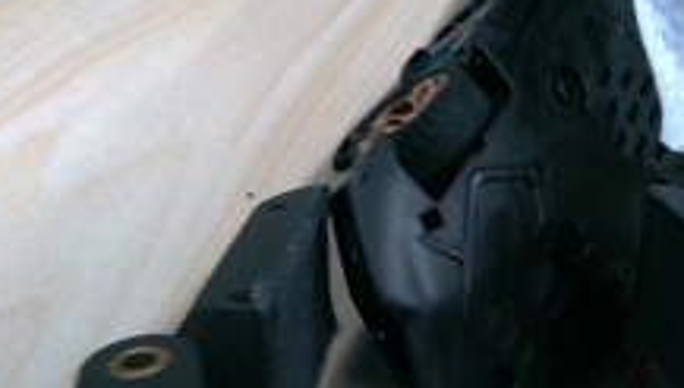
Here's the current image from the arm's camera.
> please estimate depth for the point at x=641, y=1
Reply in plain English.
The estimated depth of the point at x=641, y=1 from the camera is 0.12 m.
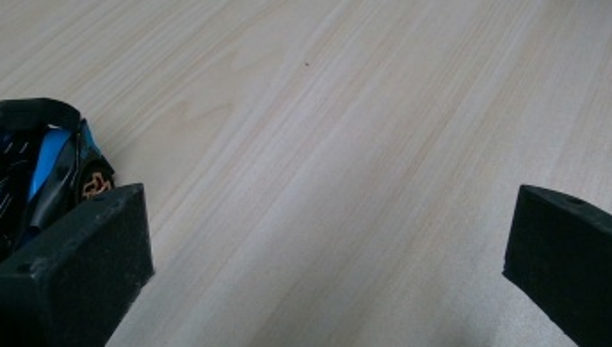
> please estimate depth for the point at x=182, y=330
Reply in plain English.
The estimated depth of the point at x=182, y=330 from the camera is 0.13 m.
